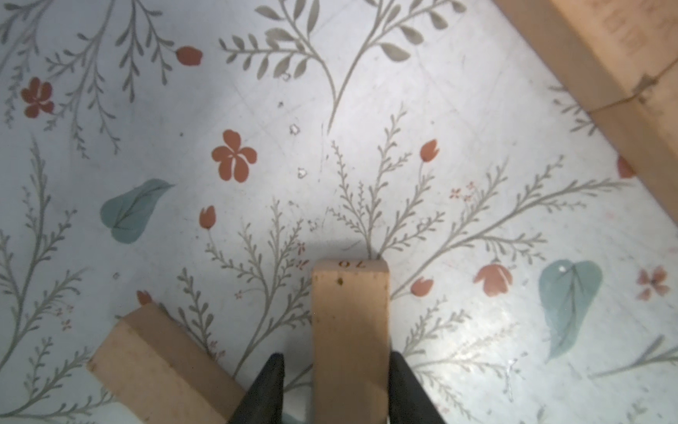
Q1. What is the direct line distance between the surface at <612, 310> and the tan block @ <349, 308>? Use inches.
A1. 3.4 inches

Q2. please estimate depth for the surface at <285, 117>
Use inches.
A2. 3.5 inches

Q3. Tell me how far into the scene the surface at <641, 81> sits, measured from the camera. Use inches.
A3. 2.7 inches

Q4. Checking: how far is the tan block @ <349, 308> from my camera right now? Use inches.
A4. 3.2 inches

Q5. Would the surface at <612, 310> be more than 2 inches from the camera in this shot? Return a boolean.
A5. true

